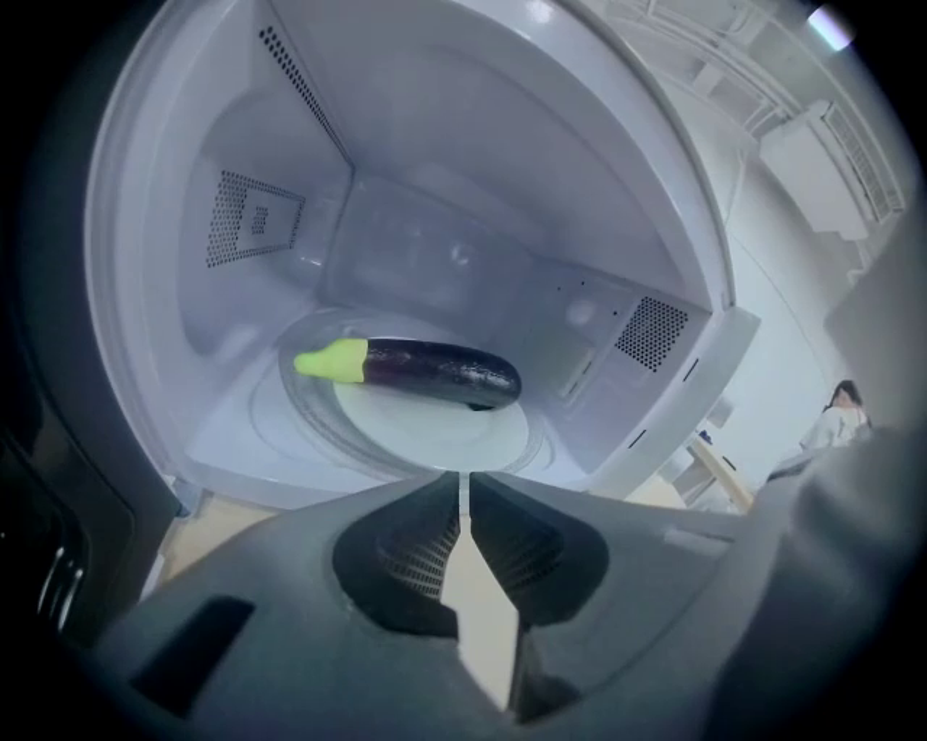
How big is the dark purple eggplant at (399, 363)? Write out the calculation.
True span ≈ 16.8 cm
Edge pixels: (322, 348), (521, 389)
Apparent span = √((521 − 322)² + (389 − 348)²) = 203 px
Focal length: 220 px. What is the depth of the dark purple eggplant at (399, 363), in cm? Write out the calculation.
Depth = focal length × true span / apparent span = 220 × 16.8 / 203 = 18.2 cm
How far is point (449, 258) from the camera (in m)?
0.282
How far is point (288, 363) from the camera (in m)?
0.139
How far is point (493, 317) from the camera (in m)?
0.343
